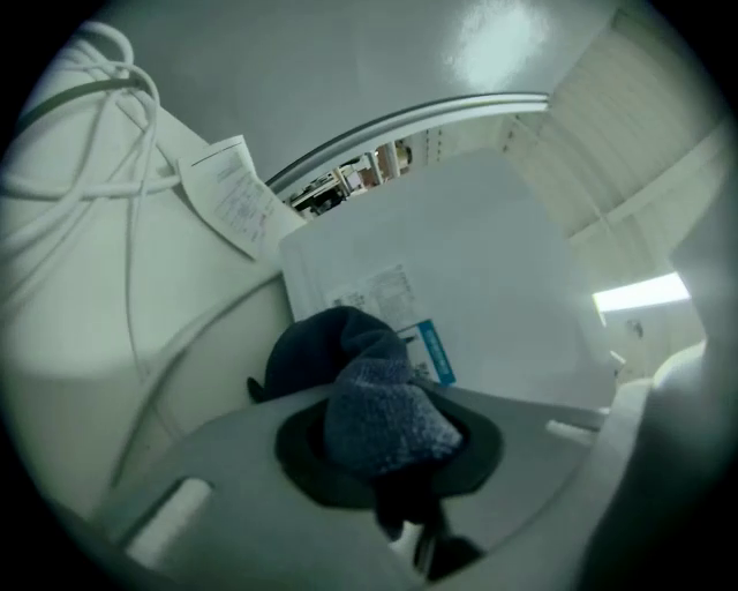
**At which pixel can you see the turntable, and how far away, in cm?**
Not in this picture

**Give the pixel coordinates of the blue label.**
<435, 352>

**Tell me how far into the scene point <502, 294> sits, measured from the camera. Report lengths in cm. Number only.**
11.4

